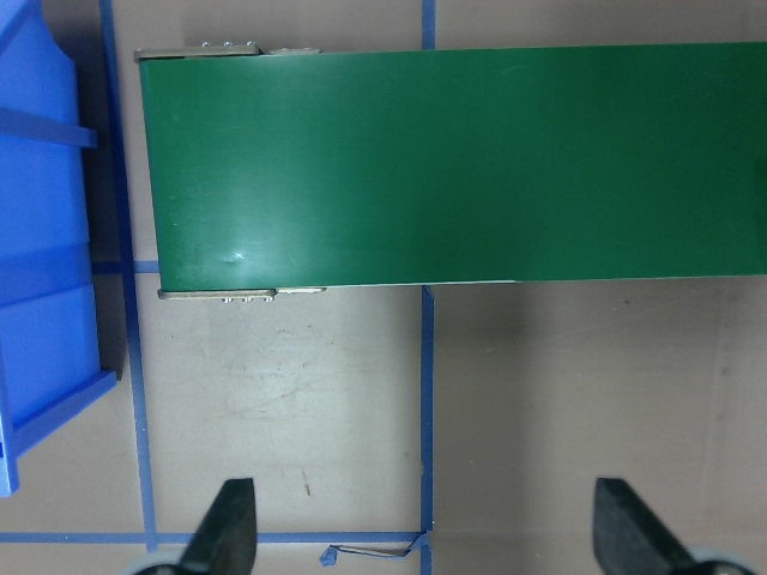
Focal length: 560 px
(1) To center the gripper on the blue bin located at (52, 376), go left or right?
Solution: Left.
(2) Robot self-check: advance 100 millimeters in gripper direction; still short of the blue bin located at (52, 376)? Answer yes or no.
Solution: Yes.
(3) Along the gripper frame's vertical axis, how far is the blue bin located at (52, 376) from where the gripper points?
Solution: Down: 28 millimeters.
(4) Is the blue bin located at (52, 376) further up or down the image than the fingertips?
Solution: Up.
